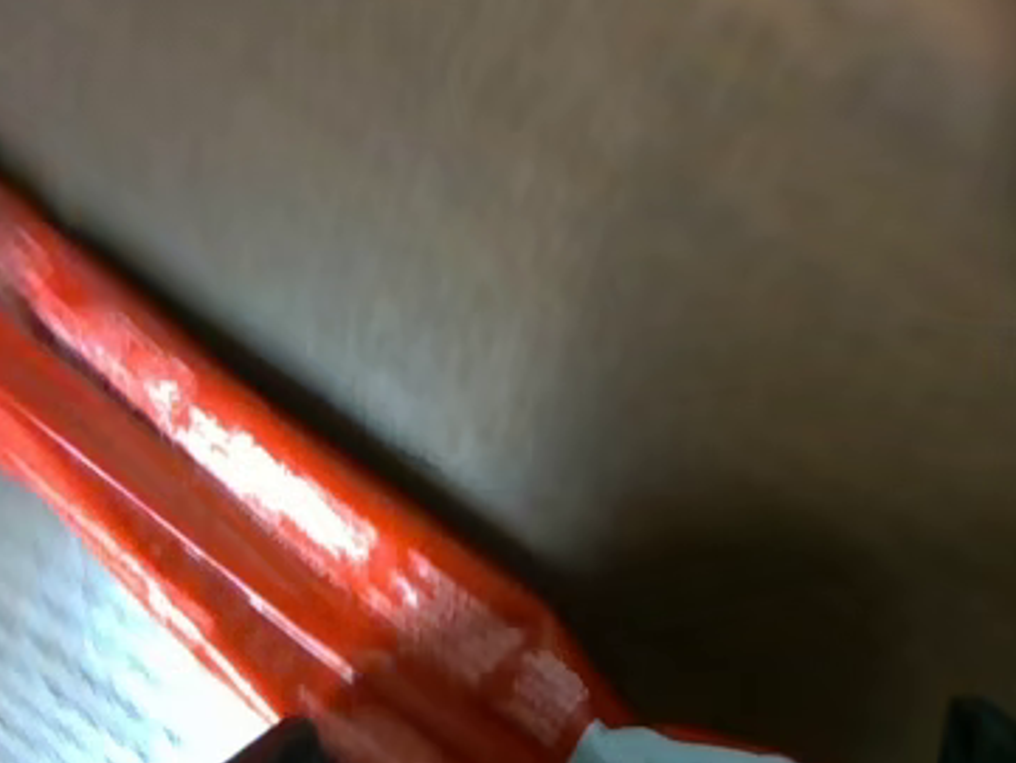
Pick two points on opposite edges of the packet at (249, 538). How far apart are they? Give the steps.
True size ≈ 2.8 cm
Endpoints: (179, 635), (321, 442)
Size in pixels = sqrt((321 - 179)^2 + (635 - 442)^2) = 240 px
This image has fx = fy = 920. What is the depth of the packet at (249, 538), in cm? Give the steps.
Depth = focal length * true size / size in pixels = 920 * 2.8 / 240 = 10.7 cm
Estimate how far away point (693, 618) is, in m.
0.11
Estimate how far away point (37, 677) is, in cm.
11.6
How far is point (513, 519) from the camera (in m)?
0.11
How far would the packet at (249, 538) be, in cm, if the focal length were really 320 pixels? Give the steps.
Depth = focal length * true size / size in pixels = 320 * 2.8 / 240 = 3.7 cm
